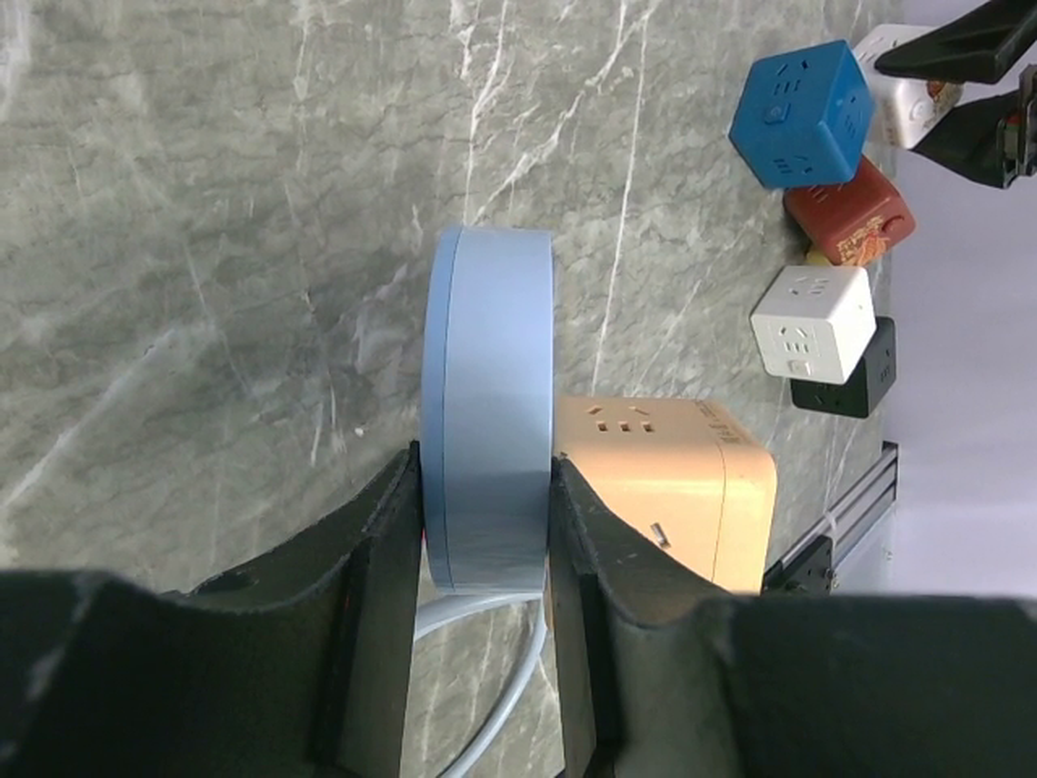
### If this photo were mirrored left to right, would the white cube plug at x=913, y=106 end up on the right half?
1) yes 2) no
2

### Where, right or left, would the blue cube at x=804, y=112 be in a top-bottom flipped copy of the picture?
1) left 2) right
2

